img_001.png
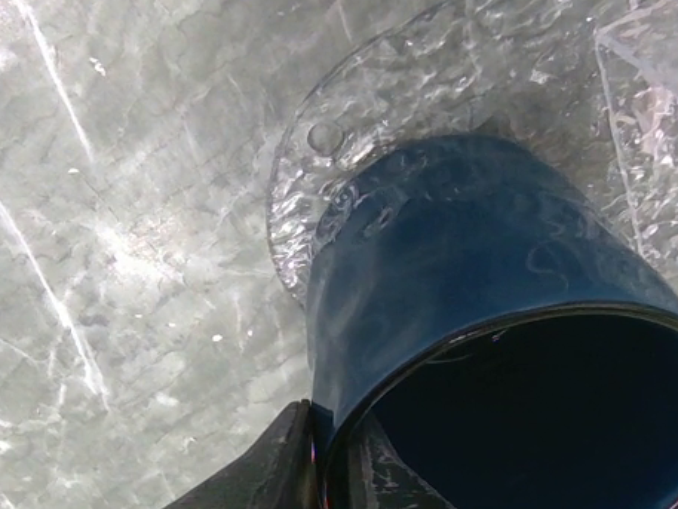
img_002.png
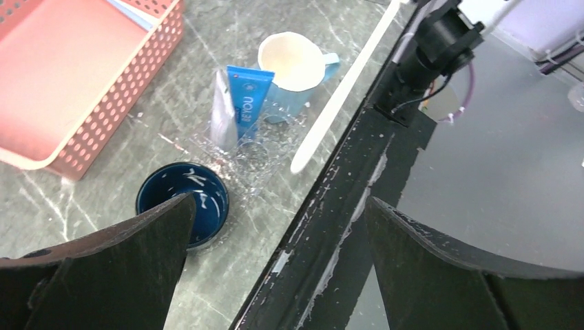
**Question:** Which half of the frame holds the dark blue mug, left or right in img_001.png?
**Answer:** Right.

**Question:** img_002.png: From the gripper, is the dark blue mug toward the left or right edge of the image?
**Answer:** Left.

